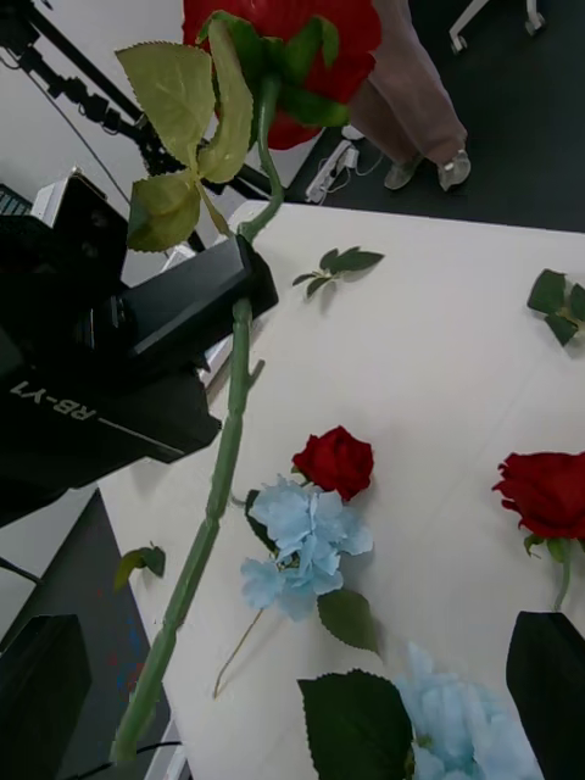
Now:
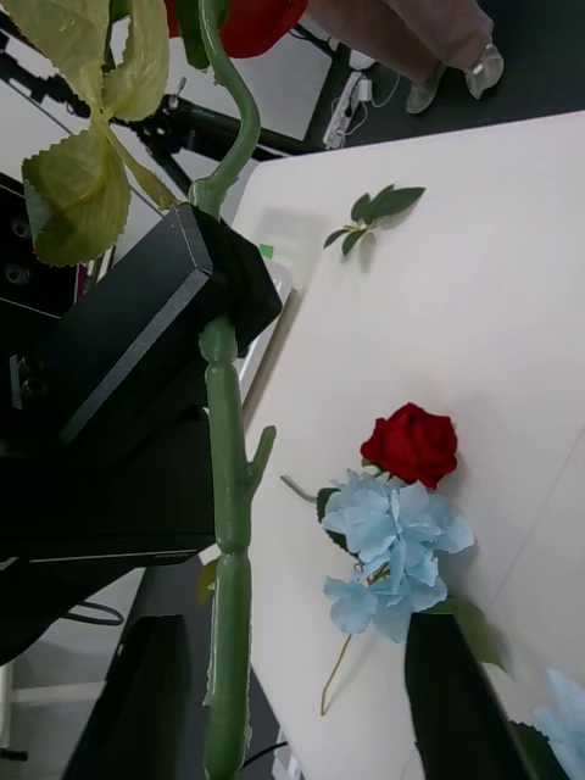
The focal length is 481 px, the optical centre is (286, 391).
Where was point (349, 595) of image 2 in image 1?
[261, 576]
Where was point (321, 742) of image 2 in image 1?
[208, 722]
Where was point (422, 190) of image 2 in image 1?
[382, 256]
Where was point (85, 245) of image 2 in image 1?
[156, 241]
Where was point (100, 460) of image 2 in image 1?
[151, 368]
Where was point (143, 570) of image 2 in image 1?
[41, 575]
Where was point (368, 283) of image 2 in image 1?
[324, 324]
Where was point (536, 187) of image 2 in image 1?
[468, 274]
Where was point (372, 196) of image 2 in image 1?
[340, 252]
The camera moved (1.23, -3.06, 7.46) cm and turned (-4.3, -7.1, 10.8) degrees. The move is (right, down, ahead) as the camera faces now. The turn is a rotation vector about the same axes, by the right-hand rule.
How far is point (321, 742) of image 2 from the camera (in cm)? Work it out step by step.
Same point in image 1: (208, 722)
Lens distortion: too large to triangulate
Estimated depth ≈ 51.4 cm
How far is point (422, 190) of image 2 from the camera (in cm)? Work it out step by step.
Same point in image 1: (382, 256)
Lens distortion: small
With the camera's turn undone = (382, 256) rotated by (4.3, 7.1, -10.8) degrees = (416, 189)
Disparity in x = 416 - 422 = -6 px, too small to triangulate
Estimated depth ≈ 57.7 cm
